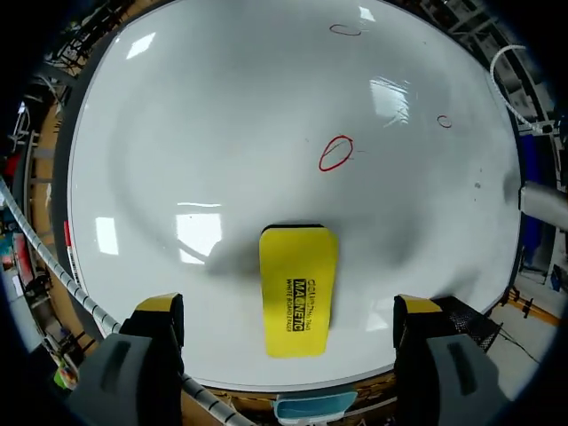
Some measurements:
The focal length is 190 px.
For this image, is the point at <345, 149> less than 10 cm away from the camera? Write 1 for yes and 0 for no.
0
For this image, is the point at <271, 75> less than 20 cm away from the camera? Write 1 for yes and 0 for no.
1
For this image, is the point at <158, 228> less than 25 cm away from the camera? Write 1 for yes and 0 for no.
1
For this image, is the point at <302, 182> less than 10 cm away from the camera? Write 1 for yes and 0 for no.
0
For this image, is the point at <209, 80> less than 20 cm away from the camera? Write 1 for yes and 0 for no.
1
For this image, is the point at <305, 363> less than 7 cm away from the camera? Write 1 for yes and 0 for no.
0
